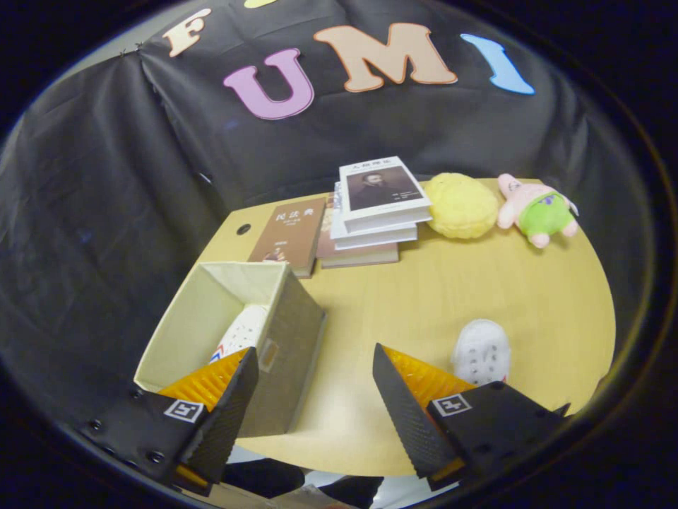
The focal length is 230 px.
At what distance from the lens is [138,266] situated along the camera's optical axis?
25.12 inches

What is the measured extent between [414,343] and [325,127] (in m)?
0.76

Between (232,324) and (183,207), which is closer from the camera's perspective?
(232,324)

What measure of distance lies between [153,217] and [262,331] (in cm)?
85.2

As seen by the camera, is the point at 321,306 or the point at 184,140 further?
the point at 184,140

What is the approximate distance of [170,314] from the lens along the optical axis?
0.953 ft

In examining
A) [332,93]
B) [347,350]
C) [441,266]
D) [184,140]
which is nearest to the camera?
[347,350]

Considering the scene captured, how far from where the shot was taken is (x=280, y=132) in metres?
0.72

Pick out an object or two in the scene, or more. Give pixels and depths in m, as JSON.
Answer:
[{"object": "yellow round plush", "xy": [461, 205], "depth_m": 0.399}, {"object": "round wooden table", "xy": [424, 297], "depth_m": 0.394}, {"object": "brown book", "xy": [290, 235], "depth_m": 0.569}, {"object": "open beige storage box", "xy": [283, 332], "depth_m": 0.271}]

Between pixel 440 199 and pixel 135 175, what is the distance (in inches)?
40.83

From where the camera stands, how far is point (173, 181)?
0.75 metres

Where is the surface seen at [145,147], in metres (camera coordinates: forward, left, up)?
(0.594, 0.768, 0.525)

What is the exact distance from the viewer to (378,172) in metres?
0.55

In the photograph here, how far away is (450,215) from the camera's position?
0.41m

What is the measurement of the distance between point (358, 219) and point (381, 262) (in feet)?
0.38

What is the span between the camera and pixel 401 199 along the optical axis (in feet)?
1.41

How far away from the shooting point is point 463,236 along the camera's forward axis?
43.2 cm

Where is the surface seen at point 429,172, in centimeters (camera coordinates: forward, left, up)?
(73.1, -32.3, 33.3)
